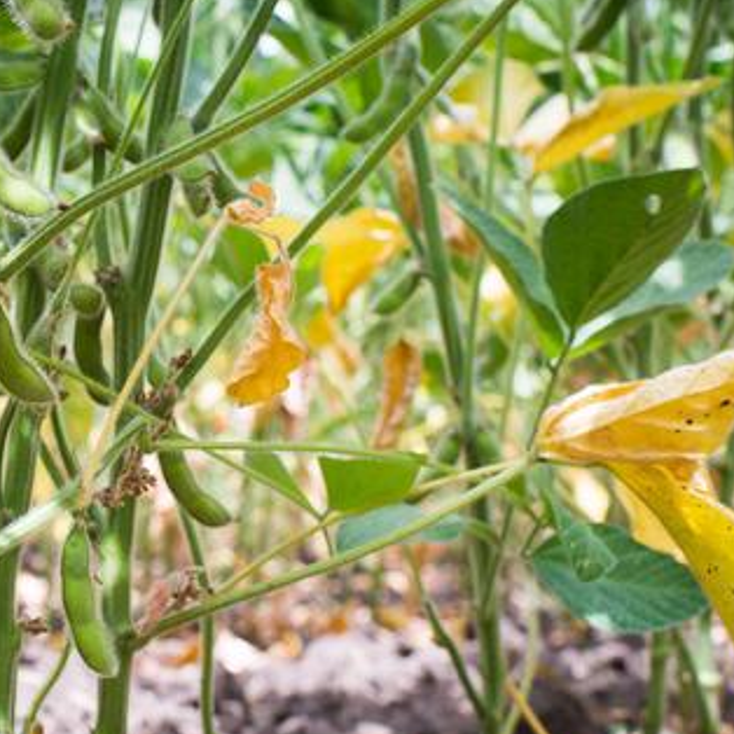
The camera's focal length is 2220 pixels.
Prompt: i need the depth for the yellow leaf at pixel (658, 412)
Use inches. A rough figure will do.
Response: 26 inches

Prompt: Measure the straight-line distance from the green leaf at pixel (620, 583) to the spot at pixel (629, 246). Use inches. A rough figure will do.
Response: 5 inches

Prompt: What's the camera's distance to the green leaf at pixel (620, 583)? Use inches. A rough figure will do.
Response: 33 inches

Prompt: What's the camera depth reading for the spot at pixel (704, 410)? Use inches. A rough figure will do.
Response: 26 inches

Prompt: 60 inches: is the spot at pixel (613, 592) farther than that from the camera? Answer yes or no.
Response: no

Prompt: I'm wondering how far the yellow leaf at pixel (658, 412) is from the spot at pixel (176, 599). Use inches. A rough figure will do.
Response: 6 inches

